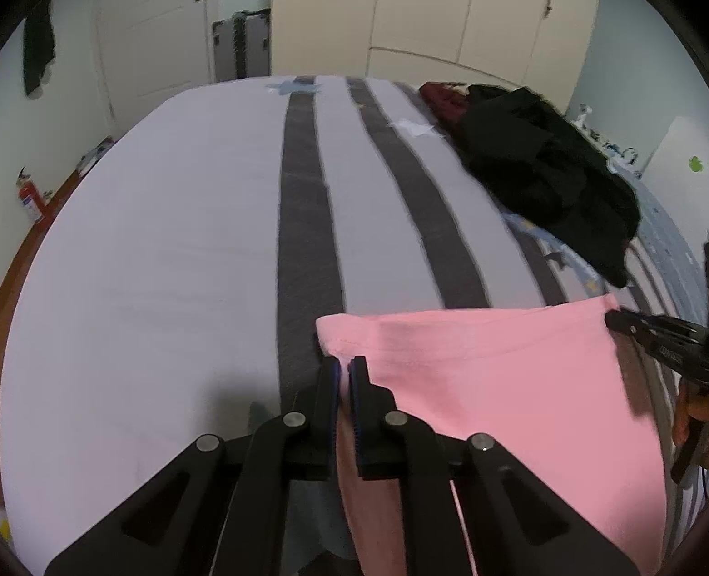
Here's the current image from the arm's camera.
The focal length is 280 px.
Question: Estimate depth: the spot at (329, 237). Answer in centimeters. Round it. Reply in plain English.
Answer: From the lens, the spot at (329, 237) is about 19 cm away.

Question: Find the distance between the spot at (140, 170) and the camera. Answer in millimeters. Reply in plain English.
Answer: Relative to the camera, the spot at (140, 170) sits at a depth of 224 mm.

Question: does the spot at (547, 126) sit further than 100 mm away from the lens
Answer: Yes

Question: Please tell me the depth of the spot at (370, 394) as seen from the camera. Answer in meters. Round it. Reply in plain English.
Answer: The camera is separated from the spot at (370, 394) by 0.09 m.

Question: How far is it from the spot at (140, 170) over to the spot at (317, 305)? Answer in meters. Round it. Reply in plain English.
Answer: The 3D distance between the spot at (140, 170) and the spot at (317, 305) comes to 0.27 m.

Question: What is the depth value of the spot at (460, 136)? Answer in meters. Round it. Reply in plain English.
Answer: Seen from the camera, the spot at (460, 136) lies at a depth of 0.29 m.

